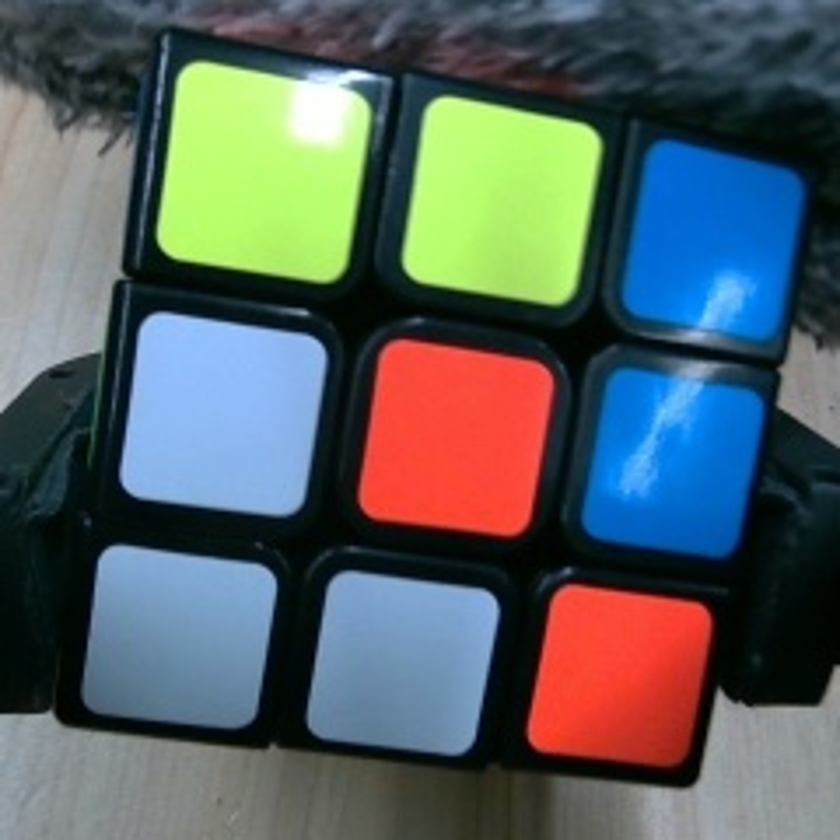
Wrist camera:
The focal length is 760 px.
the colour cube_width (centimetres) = 6
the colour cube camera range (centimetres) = 7
